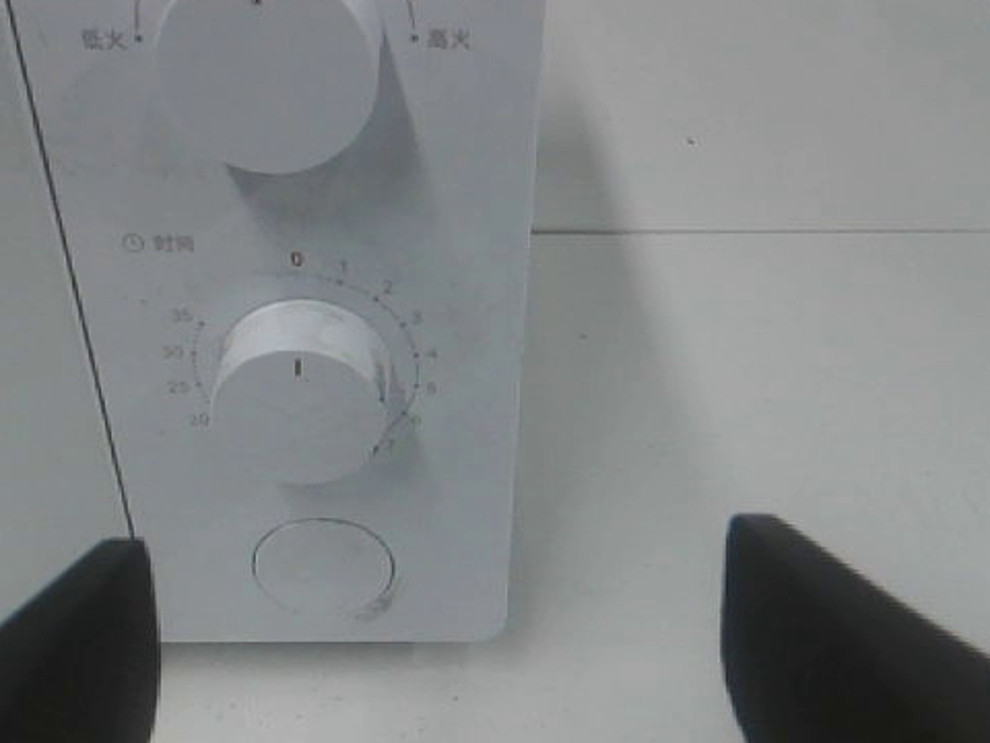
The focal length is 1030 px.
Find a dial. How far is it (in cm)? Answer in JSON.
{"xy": [271, 29], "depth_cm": 16.7}
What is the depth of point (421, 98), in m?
0.189
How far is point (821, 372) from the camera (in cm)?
41.0
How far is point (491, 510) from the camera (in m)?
0.249
